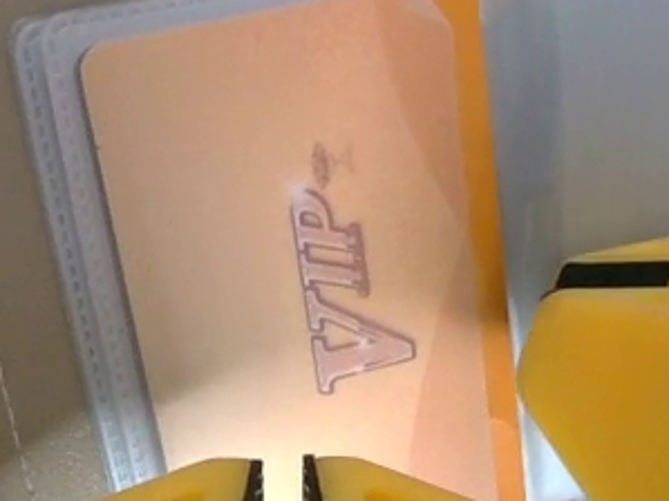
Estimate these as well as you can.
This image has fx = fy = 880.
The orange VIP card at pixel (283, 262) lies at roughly 4.6 in from the camera.
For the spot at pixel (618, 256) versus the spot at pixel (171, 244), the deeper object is the spot at pixel (618, 256).
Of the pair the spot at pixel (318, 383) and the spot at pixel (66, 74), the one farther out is the spot at pixel (318, 383).
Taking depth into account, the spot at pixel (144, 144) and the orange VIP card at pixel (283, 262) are 1.0 in apart.
